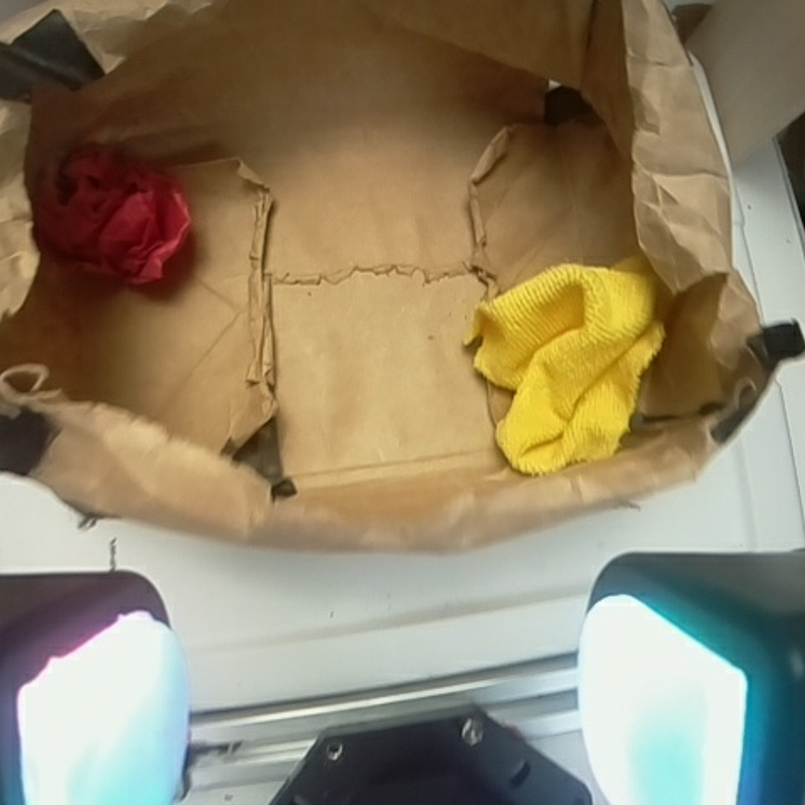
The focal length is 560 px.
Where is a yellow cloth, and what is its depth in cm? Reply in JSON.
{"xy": [575, 361], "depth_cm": 20.8}
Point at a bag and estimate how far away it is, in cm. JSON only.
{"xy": [357, 511], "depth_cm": 12.3}
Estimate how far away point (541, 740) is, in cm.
23.6
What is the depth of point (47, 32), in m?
0.156
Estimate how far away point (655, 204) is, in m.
0.167
